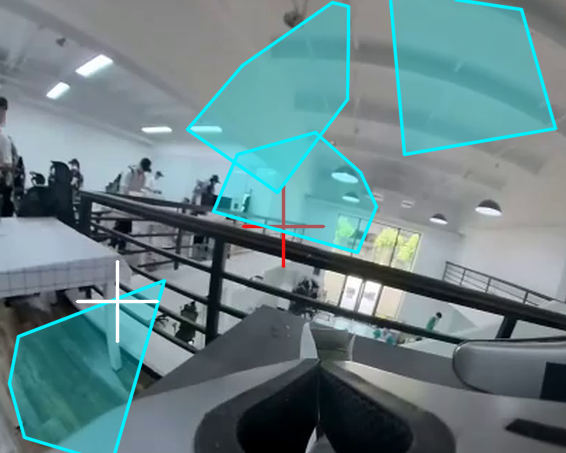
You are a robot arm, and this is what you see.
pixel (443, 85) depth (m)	2.59
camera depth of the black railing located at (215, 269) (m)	1.03
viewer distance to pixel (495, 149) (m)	3.14
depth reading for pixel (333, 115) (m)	4.49
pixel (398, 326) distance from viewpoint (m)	0.78
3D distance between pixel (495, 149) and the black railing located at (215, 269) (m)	5.51
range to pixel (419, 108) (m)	3.34
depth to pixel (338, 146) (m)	5.68
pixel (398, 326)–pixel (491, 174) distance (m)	5.76
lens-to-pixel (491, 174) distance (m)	3.80
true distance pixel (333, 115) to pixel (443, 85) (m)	2.36
